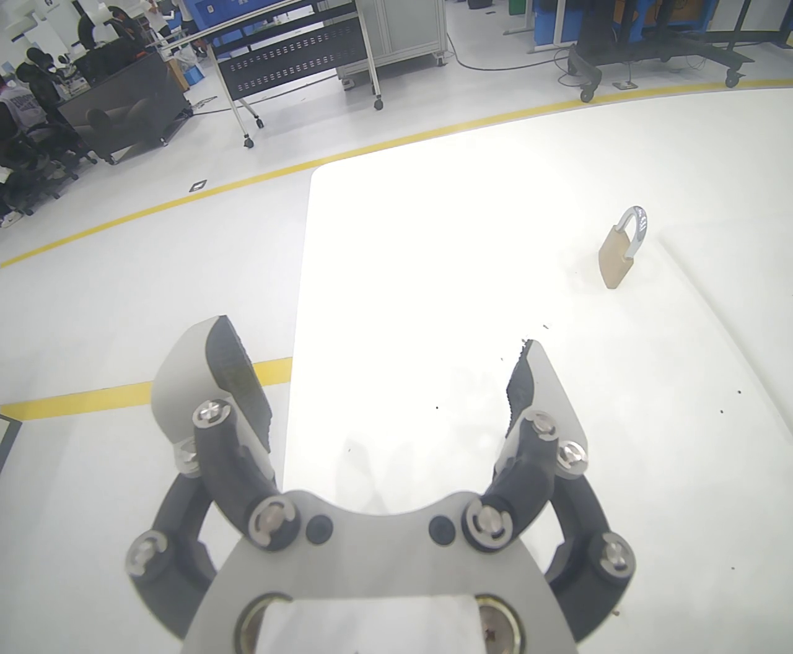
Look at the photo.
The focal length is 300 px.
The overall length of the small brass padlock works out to 63 mm.
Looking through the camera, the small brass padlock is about 241 mm away.
